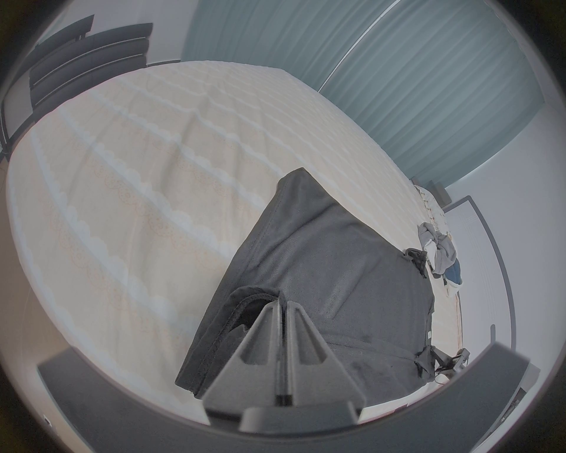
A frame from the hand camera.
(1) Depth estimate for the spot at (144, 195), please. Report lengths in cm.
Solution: Approx. 12.1 centimetres
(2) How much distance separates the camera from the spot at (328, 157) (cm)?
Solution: Approx. 35.2 centimetres
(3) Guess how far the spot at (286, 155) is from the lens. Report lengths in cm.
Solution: Approx. 26.5 centimetres
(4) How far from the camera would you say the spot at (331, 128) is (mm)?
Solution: Approx. 489 millimetres
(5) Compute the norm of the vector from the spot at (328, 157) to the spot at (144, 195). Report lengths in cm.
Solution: Approx. 37.3 centimetres
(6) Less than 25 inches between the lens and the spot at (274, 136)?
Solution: Yes
